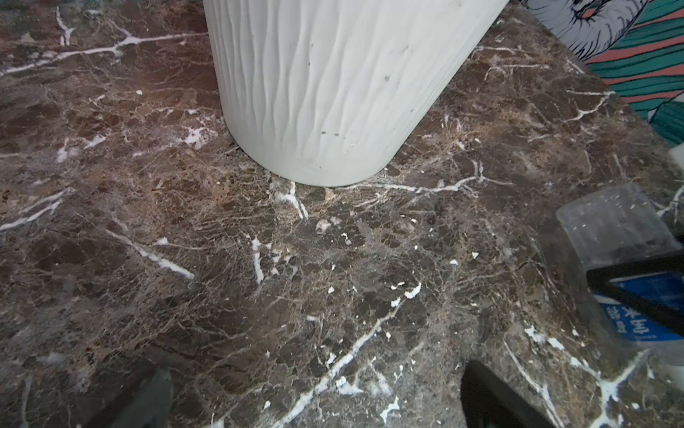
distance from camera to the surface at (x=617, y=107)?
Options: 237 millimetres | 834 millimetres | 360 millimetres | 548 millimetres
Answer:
548 millimetres
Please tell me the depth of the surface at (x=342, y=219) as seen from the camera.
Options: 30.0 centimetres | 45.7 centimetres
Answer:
30.0 centimetres
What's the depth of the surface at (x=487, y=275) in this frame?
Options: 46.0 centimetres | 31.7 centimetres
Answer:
31.7 centimetres
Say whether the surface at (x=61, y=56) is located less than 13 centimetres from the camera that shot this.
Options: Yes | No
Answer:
No
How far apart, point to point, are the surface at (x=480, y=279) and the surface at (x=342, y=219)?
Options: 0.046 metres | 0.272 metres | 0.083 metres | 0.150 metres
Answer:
0.150 metres
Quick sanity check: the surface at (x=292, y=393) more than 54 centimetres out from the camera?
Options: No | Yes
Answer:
No
